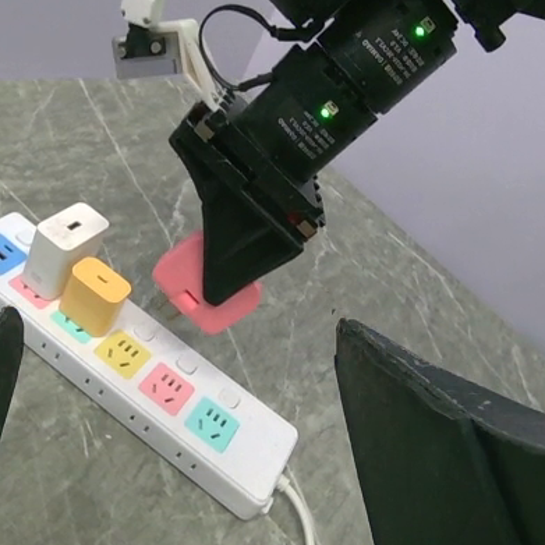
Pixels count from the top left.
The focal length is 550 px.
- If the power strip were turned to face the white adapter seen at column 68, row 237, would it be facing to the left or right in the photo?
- left
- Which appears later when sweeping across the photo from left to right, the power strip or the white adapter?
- the power strip
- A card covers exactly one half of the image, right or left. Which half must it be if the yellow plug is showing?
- right
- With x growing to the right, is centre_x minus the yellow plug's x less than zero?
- no
